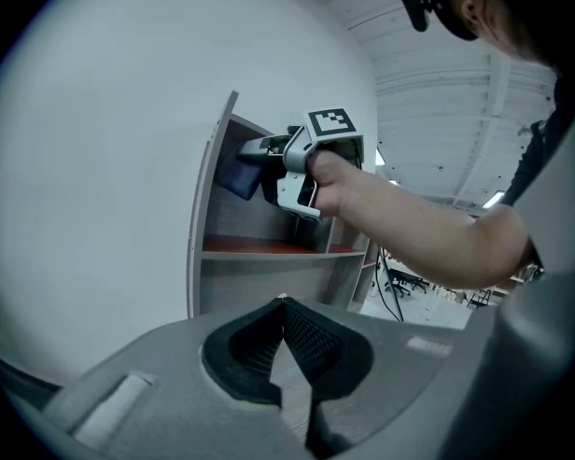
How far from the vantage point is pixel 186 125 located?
9.13 inches

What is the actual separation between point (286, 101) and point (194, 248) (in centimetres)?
50.2

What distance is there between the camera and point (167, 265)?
0.866ft

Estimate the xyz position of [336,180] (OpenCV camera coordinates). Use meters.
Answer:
(0.060, -0.061, 0.163)

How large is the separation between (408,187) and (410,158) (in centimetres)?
192.1

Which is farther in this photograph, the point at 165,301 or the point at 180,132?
the point at 165,301

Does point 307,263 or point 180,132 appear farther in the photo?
point 307,263

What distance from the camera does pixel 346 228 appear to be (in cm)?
66.3

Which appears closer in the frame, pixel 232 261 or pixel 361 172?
pixel 361 172

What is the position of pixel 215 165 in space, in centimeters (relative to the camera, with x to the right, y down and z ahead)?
(-10.3, -9.2, 17.8)

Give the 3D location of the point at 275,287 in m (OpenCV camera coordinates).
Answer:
(-0.041, 0.206, 0.477)

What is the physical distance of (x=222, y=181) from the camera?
0.739ft

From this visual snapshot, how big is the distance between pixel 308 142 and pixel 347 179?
0.218 ft

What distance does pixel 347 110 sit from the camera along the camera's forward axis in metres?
0.15

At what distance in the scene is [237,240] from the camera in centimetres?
31.6

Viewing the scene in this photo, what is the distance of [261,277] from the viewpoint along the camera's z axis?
16.96 inches

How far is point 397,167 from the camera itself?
2.93 metres

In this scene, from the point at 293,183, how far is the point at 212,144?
0.14m

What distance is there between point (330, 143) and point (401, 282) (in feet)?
14.26

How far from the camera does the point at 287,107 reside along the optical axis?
373 mm

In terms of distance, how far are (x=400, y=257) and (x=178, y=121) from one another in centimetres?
48.7

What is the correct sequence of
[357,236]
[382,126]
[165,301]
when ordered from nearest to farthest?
1. [165,301]
2. [357,236]
3. [382,126]

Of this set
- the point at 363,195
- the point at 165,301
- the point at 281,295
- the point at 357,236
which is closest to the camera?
the point at 363,195
